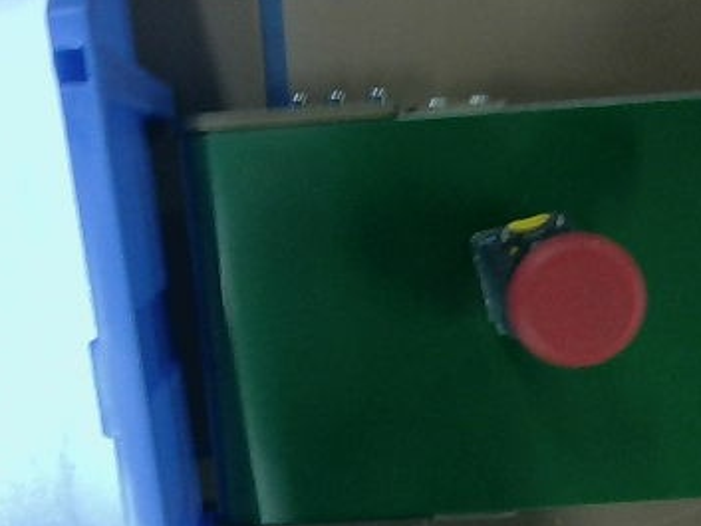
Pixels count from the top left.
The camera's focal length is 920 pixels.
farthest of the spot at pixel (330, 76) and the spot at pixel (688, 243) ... the spot at pixel (330, 76)
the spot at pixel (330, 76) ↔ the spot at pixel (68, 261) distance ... 13.9 cm
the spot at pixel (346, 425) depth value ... 35.3 cm
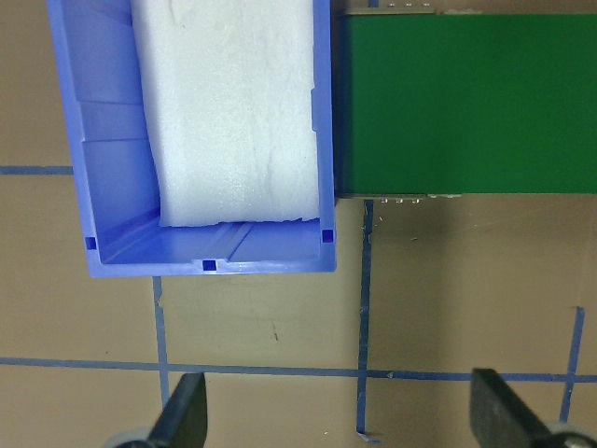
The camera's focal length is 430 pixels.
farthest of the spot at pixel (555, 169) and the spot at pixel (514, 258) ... the spot at pixel (514, 258)
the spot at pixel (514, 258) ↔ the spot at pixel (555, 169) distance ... 12.4 cm
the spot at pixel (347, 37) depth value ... 36.3 cm
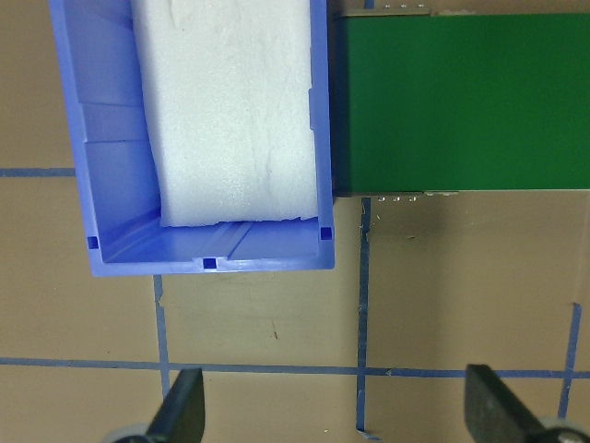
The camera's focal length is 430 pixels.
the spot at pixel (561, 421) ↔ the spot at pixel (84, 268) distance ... 59.1 cm
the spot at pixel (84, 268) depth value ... 49.8 cm
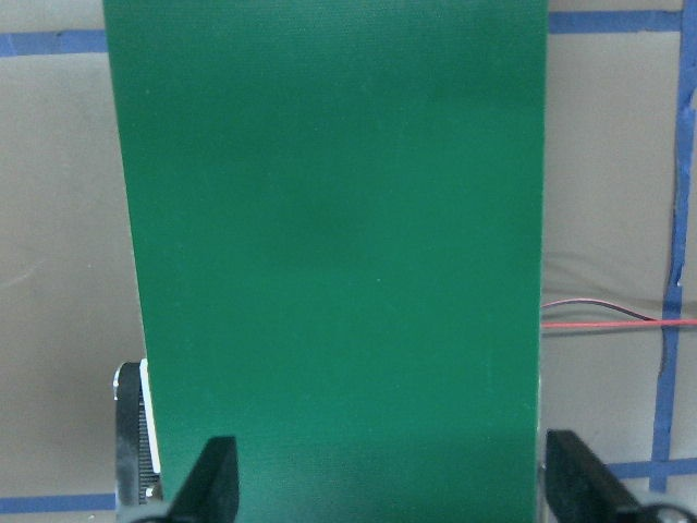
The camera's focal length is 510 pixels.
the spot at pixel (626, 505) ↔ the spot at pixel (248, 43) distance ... 16.8 cm
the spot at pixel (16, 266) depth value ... 25.6 cm
